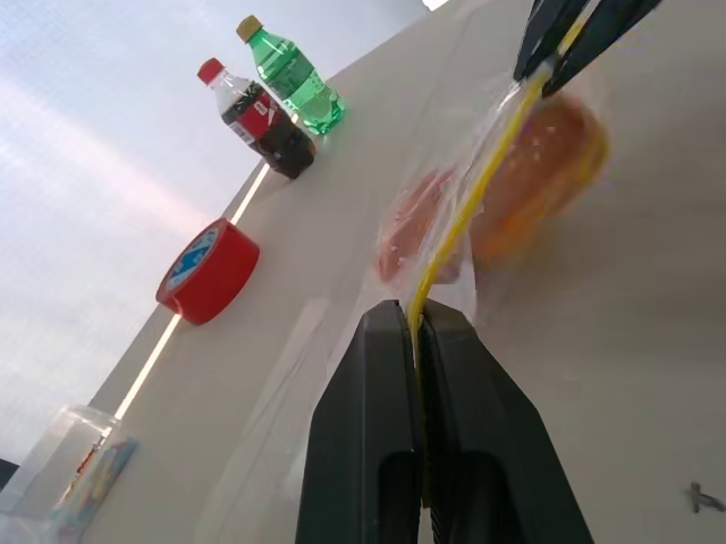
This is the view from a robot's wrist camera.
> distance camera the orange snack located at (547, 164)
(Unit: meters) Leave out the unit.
0.171
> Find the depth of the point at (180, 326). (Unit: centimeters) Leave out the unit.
49.9
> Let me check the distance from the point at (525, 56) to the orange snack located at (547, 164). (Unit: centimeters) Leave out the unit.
5.2
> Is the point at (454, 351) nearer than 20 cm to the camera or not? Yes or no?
yes
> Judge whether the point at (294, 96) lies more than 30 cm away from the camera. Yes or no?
yes
